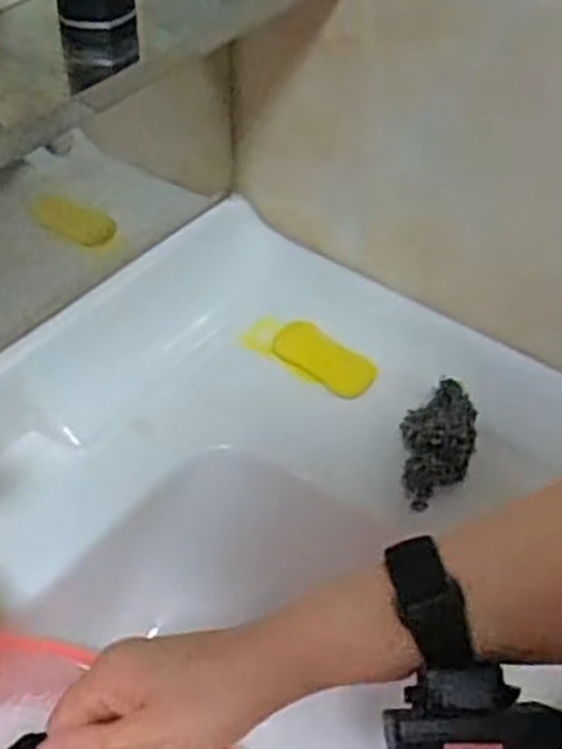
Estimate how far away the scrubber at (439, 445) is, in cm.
59.8
